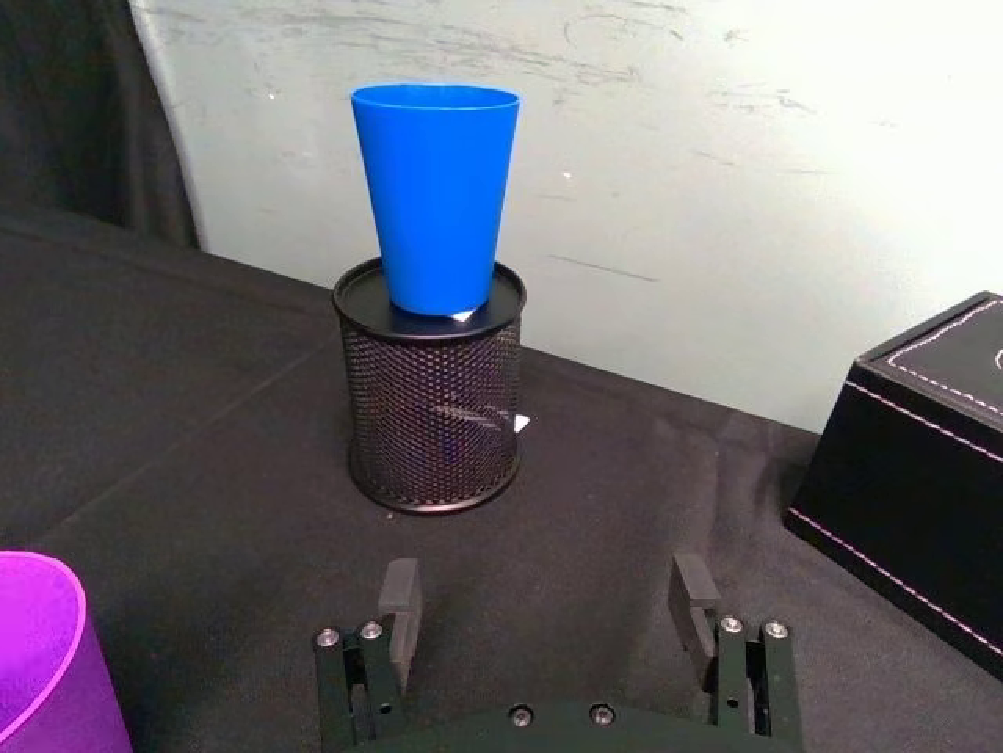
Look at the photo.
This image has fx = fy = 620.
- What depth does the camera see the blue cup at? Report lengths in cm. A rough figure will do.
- approximately 22cm
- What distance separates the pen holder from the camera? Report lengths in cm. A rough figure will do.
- approximately 25cm
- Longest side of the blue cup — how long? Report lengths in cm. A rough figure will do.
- approximately 10cm
